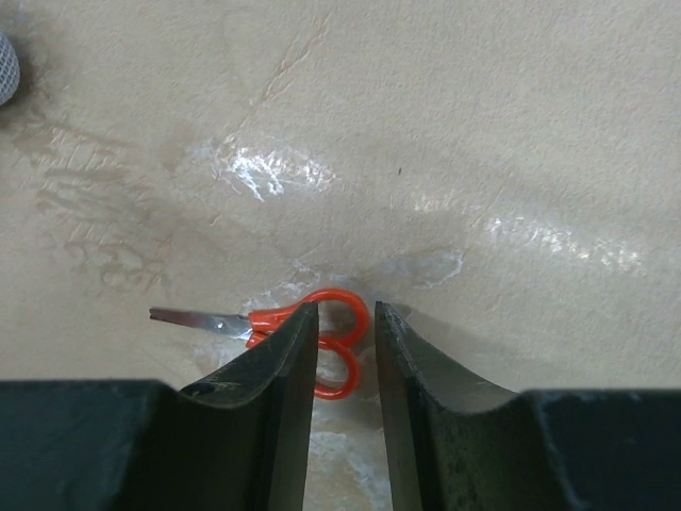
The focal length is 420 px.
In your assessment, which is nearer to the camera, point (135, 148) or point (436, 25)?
point (436, 25)

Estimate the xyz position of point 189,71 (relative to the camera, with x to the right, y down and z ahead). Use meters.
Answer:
(-0.064, -0.077, 0.168)

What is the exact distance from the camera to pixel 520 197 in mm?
149

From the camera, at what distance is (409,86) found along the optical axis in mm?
154

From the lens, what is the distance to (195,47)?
167 mm

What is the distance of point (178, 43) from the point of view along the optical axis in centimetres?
16.9

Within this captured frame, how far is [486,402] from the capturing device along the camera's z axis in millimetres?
40

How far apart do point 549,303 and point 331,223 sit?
8.5cm

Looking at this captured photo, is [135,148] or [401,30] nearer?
[401,30]

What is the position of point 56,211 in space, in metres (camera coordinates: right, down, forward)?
(-0.129, -0.022, 0.182)

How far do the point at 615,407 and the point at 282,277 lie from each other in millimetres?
141

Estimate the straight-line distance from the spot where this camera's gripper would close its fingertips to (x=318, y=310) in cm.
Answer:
1.7

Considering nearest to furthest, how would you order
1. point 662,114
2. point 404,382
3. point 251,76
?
point 404,382 → point 662,114 → point 251,76

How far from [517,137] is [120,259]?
0.166 m

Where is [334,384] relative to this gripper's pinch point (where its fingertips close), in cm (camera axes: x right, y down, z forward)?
(-0.4, 3.0, 1.4)

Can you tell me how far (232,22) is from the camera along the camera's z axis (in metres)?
0.164

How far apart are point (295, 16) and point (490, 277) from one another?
0.405 ft

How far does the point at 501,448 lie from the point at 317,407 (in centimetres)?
13.8

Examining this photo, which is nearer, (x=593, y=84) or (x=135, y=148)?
(x=593, y=84)

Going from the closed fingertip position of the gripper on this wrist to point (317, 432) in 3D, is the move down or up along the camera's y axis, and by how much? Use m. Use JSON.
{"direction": "down", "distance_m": 0.050}

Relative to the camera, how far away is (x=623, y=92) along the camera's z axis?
14.1 centimetres

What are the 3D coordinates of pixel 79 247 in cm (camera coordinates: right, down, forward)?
(-11.8, -0.6, 18.1)

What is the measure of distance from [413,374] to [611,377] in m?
0.104

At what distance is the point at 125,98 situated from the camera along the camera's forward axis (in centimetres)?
17.4

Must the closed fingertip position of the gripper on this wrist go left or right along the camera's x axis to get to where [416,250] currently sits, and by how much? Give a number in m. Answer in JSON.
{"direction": "right", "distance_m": 0.027}

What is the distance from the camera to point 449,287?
155mm

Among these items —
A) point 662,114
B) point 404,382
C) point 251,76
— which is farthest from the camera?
point 251,76
